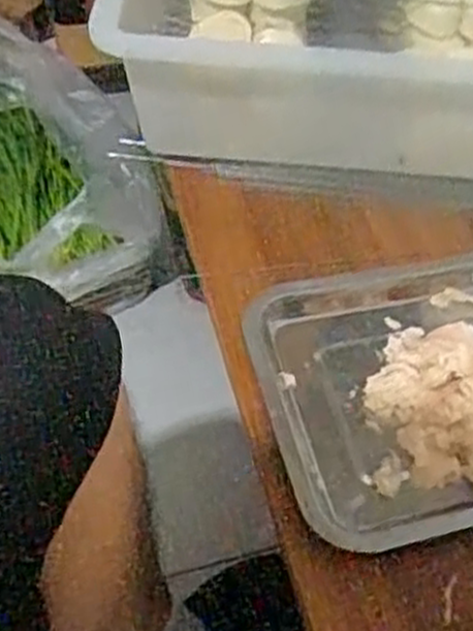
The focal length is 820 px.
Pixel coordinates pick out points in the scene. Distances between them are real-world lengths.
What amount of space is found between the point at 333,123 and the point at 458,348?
8.49 inches

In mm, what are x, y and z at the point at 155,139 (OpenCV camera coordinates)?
(-67, -146, 689)

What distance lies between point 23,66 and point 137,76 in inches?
18.26

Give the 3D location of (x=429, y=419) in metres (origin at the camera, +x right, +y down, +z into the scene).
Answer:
(0.131, 0.071, 0.554)

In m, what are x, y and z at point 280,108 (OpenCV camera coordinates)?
(0.035, -0.165, 0.654)

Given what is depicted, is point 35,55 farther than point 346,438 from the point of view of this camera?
Yes

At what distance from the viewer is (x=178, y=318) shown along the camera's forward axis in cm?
98.5

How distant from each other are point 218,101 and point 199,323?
387mm

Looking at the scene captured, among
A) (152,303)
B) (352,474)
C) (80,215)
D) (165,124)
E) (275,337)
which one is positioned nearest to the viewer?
(352,474)

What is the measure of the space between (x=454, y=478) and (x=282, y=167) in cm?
31.0

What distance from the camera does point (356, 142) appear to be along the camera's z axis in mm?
678

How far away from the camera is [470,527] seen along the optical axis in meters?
0.508

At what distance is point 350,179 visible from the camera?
2.336 ft

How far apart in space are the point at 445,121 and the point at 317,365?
0.230 meters

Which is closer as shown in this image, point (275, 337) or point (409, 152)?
point (275, 337)

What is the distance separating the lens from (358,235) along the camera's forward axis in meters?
0.752

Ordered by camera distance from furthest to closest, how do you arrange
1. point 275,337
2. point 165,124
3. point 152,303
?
point 152,303, point 165,124, point 275,337

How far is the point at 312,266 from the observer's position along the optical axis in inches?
30.75

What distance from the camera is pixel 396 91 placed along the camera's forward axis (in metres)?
0.631

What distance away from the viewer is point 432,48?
634mm

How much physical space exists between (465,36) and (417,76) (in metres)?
0.066

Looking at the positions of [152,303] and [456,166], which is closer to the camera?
[456,166]

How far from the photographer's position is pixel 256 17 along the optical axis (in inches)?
24.83
